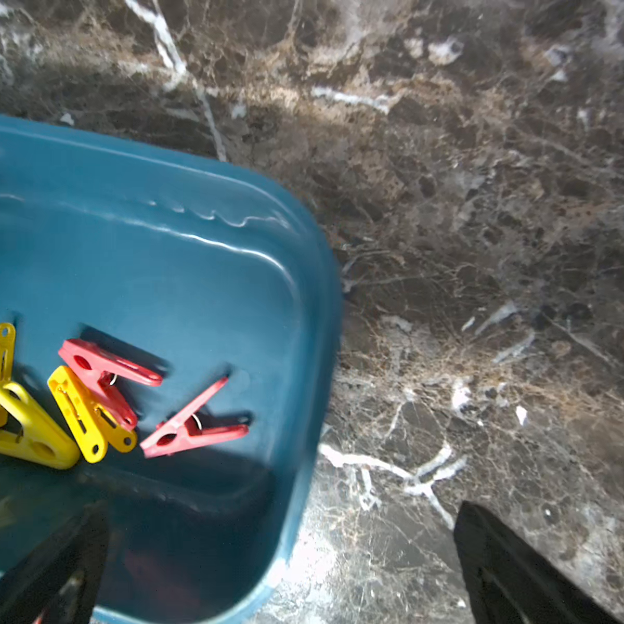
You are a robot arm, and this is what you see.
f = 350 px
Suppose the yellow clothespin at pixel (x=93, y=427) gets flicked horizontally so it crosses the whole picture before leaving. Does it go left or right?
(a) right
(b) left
(a)
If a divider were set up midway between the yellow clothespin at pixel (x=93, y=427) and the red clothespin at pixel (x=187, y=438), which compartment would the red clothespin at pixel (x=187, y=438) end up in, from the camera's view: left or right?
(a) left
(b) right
(b)
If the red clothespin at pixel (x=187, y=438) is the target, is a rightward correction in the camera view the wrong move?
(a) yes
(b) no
(a)
